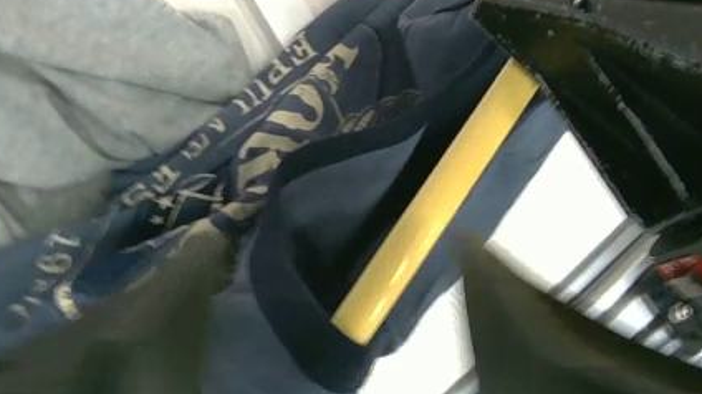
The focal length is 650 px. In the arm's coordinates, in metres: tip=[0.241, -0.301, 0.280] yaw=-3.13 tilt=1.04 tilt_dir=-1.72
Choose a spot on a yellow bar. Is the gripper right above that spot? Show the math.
Yellow bar: pixel (406, 247)
Going straight down, the gripper lands at: (230, 255)
Offset right in the image: about 0.027 m
Offset up in the image: about 0.000 m
Image right, in the arm's axes = (cos(yaw), sin(yaw)) = (cos(-3.13), sin(-3.13)) = (-1.000, -0.012)
Image up, in the arm's axes = (-sin(yaw), cos(yaw)) = (0.012, -1.000)
Move = offset right * image right + offset up * image up = 0.027 * (-1.000, -0.012) + 0.000 * (0.012, -1.000) = (-0.027, 0.000) m
New position = tip + move = (0.241, -0.301) + (-0.027, 0.000) = (0.214, -0.301) m
Length of the move = sqrt((-0.027)^2 + 0.000^2) = 0.027 m
Lined up (within 0.02 m)? 0.027 >= 0.02, so no
